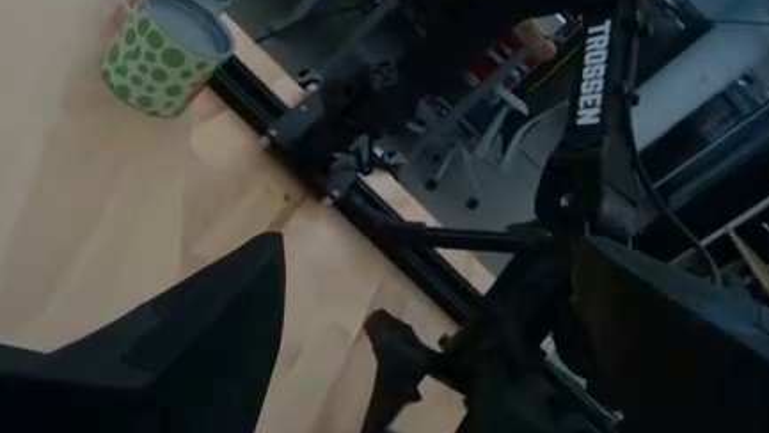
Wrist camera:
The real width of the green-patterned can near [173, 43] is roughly 60 millimetres.
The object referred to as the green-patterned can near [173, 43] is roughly 84 millimetres long.
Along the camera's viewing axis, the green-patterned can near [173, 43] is 344 millimetres out.
